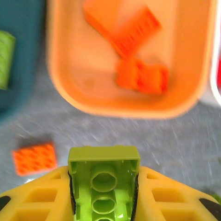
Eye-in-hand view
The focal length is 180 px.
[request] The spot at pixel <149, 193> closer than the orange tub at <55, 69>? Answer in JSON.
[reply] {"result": true}
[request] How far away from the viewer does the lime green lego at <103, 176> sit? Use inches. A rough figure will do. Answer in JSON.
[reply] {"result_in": 3}
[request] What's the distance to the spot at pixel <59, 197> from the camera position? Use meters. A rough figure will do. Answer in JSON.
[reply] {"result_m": 0.06}
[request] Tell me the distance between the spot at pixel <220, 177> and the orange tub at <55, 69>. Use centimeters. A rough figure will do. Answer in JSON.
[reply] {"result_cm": 29}
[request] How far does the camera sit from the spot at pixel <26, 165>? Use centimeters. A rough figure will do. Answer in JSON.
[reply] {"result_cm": 22}
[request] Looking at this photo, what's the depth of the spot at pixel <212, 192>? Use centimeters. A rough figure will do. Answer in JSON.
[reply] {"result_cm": 29}
